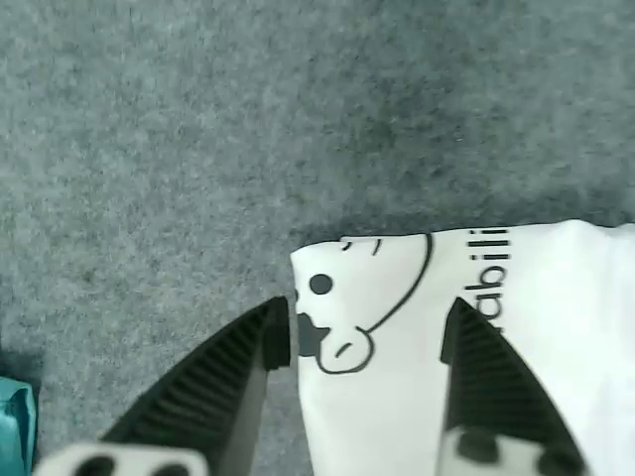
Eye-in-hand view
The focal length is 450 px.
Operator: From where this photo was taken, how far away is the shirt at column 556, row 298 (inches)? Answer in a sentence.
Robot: The depth is 8.5 inches.
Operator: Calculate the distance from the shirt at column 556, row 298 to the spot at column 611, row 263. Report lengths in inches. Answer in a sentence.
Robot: I'd say 1.3 inches.
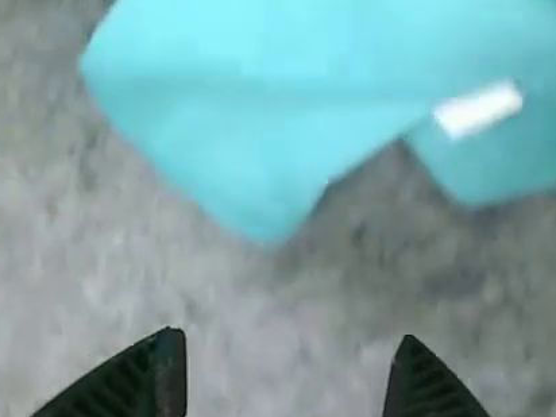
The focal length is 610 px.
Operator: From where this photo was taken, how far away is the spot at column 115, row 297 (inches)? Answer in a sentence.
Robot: The depth is 6.2 inches.
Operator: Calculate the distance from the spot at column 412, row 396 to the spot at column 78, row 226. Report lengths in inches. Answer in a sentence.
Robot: I'd say 3.6 inches.
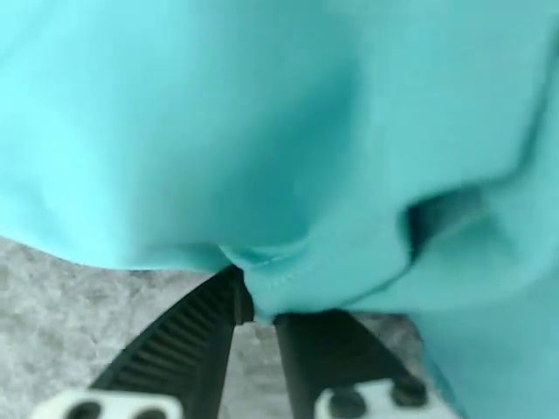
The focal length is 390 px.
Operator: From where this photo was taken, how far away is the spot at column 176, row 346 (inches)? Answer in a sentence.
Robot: The depth is 3.6 inches.
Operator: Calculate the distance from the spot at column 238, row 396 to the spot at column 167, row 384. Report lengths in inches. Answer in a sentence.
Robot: I'd say 2.5 inches.
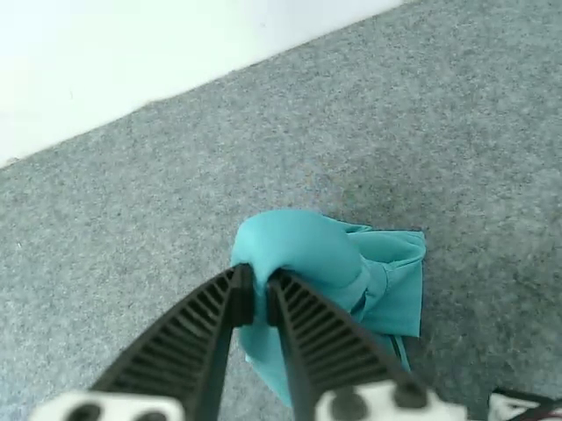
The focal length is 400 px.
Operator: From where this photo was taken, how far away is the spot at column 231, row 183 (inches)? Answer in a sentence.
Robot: The depth is 16.2 inches.
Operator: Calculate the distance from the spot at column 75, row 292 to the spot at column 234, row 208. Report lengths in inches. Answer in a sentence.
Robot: I'd say 7.2 inches.
